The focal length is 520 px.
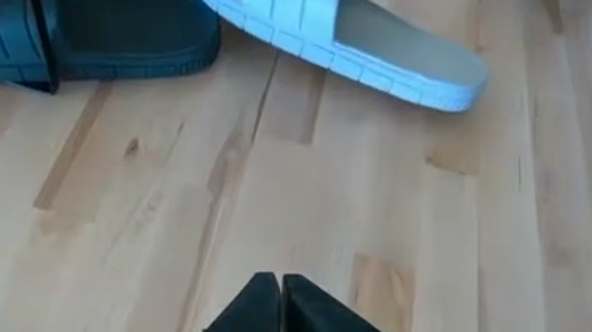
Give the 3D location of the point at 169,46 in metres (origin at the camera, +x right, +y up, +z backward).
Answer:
(-0.100, 0.093, -0.401)

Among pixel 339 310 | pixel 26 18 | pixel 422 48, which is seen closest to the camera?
pixel 339 310

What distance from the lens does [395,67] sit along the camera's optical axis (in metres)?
0.381

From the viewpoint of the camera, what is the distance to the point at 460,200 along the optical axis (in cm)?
39.7

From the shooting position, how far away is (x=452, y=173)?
41.1cm

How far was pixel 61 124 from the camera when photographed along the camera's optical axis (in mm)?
361

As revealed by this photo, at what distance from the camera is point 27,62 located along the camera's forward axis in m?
0.355

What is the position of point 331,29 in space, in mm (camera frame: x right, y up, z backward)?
(23, 94, -371)

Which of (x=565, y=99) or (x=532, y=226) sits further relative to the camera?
(x=565, y=99)

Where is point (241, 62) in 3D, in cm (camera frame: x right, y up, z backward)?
(-4.7, 8.6, -43.6)

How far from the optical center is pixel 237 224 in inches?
13.56

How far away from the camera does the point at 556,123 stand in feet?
1.539

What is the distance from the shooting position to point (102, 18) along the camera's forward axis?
15.82 inches

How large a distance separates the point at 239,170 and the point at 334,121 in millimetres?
93

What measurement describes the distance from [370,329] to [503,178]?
1.220 ft

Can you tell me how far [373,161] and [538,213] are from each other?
0.129m

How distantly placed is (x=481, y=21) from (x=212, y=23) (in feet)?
0.889

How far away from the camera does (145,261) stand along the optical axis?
314 mm

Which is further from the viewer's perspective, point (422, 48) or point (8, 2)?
point (422, 48)

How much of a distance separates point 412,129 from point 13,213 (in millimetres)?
305

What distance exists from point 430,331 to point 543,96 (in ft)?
0.859

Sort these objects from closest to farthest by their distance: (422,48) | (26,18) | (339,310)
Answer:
(339,310)
(26,18)
(422,48)
